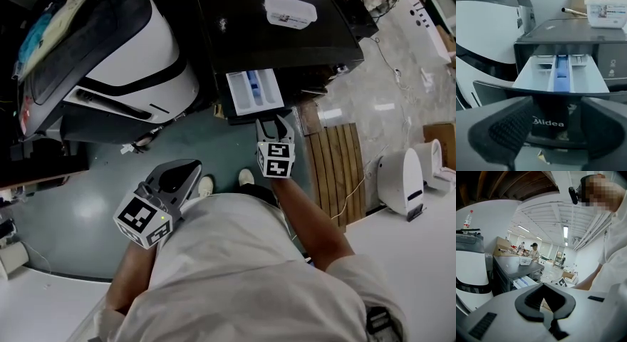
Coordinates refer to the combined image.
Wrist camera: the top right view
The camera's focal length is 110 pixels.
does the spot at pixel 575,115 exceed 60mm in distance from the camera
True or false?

True

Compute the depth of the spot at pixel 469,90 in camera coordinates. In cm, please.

I'd say 52.4cm.

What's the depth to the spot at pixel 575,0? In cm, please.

That's 109.5cm.

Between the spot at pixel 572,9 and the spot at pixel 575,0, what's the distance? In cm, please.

Straight line: 17.0cm.

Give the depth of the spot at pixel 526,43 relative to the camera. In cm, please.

It's roughly 24.7cm from the lens.

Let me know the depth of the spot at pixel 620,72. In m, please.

Estimated at 0.227m.

